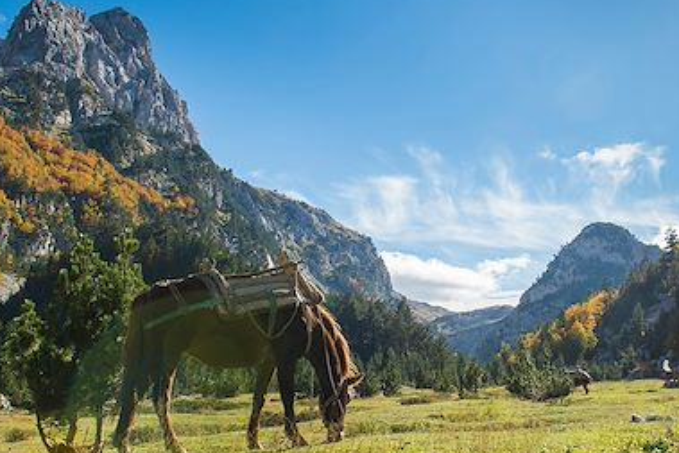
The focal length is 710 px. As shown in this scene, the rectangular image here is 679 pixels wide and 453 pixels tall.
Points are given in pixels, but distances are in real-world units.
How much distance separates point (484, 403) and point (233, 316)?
3482 cm

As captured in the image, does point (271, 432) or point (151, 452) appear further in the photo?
point (271, 432)

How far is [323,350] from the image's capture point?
65.4 ft

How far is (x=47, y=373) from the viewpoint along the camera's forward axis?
28016mm

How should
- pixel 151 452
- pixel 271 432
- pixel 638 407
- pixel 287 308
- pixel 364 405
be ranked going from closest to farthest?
1. pixel 287 308
2. pixel 151 452
3. pixel 271 432
4. pixel 638 407
5. pixel 364 405

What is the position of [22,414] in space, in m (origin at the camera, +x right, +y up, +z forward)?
(-32.68, -19.60, 77.14)

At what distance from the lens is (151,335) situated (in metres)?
20.0

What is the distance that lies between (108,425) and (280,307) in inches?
1020

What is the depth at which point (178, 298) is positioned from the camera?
19.9 m

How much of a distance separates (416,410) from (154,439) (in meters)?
16.3

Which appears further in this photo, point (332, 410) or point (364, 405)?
point (364, 405)

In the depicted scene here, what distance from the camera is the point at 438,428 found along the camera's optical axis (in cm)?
2946

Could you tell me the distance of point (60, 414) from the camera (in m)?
27.5

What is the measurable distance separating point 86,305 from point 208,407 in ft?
143

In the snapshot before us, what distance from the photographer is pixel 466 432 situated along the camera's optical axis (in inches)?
990

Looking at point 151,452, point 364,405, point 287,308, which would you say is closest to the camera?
point 287,308

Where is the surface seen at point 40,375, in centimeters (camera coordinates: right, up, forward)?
(-1126, -566, 2812)

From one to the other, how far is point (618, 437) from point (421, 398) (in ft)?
175

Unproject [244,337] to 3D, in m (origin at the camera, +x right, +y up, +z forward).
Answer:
(-2.61, -3.11, 20.15)

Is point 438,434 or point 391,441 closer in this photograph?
point 391,441

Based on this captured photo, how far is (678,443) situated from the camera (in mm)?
19326

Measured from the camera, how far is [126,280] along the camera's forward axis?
2853 centimetres

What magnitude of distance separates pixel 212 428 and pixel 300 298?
23785mm
